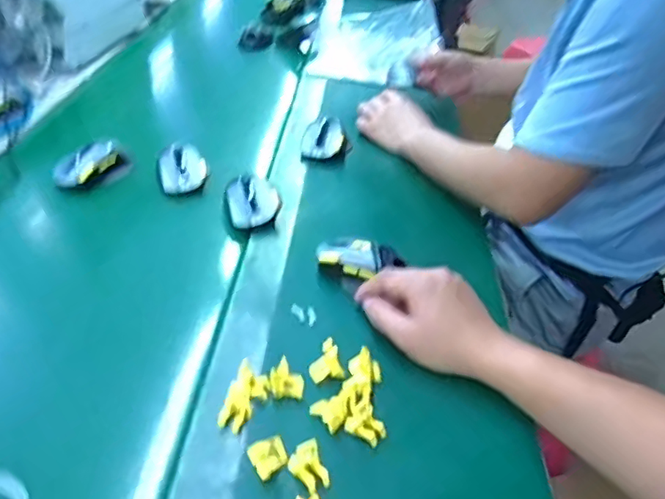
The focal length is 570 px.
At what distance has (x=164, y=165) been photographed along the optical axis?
768 millimetres

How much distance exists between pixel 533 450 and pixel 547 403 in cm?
4.1

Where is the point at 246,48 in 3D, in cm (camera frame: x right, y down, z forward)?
(-19.1, -44.6, 125.1)

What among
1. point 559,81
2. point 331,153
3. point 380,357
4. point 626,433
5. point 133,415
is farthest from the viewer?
point 331,153

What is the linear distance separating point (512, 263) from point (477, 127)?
34.0 cm

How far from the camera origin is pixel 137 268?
77.2 centimetres

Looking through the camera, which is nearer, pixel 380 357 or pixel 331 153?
pixel 380 357

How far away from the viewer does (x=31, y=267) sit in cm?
72.5

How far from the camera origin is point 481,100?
105.3cm

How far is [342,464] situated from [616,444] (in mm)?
209

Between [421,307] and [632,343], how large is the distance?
4.298 ft

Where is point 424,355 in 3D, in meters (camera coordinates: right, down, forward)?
(0.088, 0.101, 0.546)

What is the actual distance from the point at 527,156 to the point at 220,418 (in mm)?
445

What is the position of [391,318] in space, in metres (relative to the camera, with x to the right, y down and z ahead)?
(0.058, 0.068, 0.558)

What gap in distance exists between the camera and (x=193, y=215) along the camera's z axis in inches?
31.00

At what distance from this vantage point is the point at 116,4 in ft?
3.66

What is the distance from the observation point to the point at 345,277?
626 mm

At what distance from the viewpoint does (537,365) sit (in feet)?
1.64

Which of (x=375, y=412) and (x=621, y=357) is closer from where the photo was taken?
(x=375, y=412)

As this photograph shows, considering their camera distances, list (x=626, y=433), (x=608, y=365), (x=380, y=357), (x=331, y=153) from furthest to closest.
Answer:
1. (x=608, y=365)
2. (x=331, y=153)
3. (x=380, y=357)
4. (x=626, y=433)

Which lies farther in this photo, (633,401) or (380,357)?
(380,357)

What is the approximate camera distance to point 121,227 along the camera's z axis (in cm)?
77.5

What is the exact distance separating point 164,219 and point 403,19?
76.6cm
